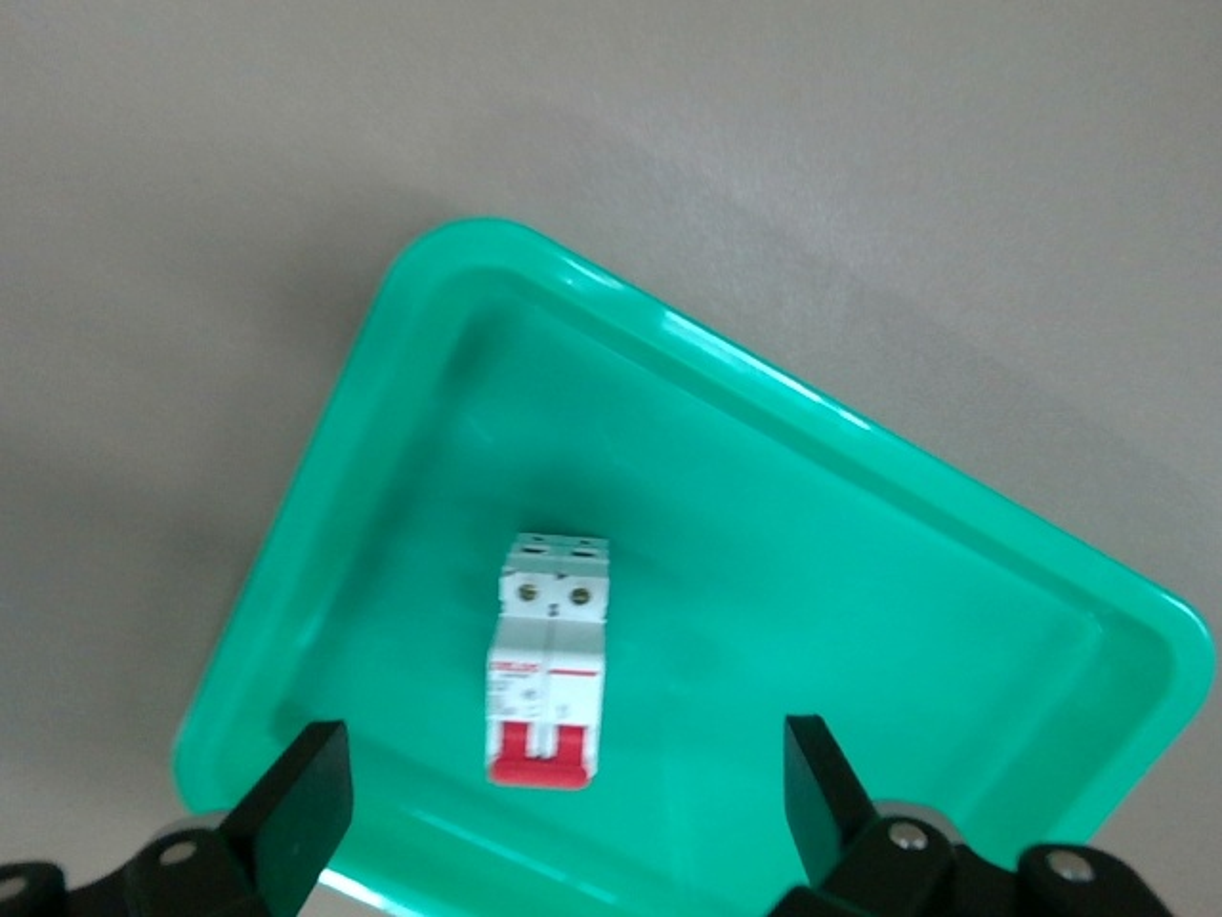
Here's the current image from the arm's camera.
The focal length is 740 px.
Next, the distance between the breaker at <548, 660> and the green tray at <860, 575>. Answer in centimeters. 13.2 centimeters
